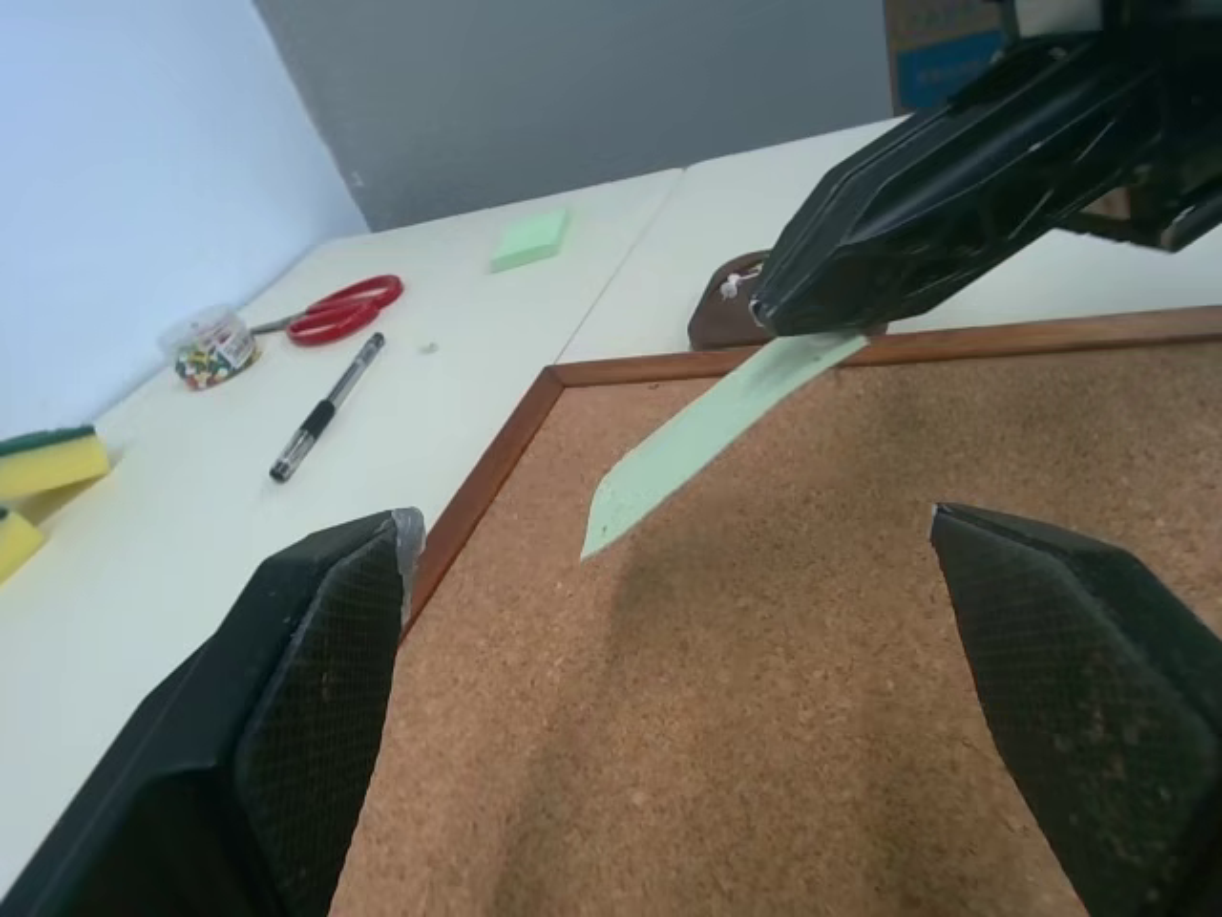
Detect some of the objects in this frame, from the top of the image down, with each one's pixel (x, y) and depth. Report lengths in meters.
1. green sticky note pad: [537, 237], 0.567 m
2. red scissors: [344, 312], 0.575 m
3. clear pushpin container: [209, 348], 0.542 m
4. black pen: [321, 415], 0.423 m
5. yellow sponge: [31, 463], 0.455 m
6. yellow sponge: [20, 539], 0.412 m
7. cork board: [760, 698], 0.183 m

